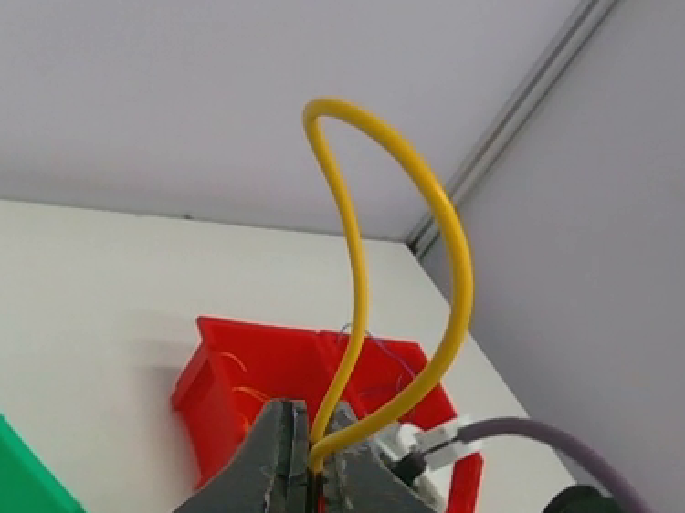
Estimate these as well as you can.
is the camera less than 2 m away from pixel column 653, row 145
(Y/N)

Y.

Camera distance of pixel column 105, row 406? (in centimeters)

62.0 cm.

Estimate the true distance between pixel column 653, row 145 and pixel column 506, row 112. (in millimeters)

203 mm.

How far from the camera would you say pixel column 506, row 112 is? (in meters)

1.042 m.

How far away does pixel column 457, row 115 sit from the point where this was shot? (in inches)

39.8 in.

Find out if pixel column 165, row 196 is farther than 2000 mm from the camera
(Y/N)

N.

